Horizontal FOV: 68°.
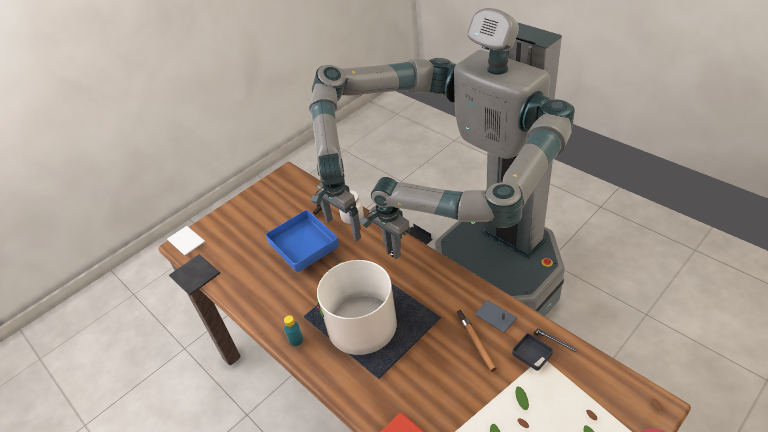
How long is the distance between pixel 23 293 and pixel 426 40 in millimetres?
2958

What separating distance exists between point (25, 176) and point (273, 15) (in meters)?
1.502

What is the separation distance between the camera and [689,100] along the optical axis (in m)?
3.004

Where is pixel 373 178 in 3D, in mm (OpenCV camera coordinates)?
(-63, -225, 3443)

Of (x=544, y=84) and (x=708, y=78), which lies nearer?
(x=544, y=84)

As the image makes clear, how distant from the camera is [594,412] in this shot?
1.511 m

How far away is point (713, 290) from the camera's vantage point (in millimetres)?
2629

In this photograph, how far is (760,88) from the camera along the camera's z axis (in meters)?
2.725

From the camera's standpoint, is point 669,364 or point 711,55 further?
point 711,55

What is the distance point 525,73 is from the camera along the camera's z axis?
186.3 cm

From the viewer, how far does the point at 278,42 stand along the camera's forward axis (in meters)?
3.308

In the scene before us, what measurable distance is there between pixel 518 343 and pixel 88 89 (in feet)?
7.302

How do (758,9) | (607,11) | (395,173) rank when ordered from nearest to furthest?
(758,9) < (607,11) < (395,173)

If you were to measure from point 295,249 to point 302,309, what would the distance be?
23.7 cm

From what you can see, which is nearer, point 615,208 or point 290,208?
point 290,208

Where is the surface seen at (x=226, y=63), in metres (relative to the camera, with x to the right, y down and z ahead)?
(-0.855, -0.828, 3.120)

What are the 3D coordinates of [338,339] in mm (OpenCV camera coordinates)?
(-133, 361, 1681)

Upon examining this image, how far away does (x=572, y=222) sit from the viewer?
3021 mm

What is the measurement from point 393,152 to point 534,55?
1755 mm

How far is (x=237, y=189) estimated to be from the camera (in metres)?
3.499

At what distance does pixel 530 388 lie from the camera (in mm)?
1578

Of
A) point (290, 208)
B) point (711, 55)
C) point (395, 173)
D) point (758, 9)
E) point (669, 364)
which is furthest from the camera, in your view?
point (395, 173)

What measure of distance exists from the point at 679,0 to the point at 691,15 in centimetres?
9.2
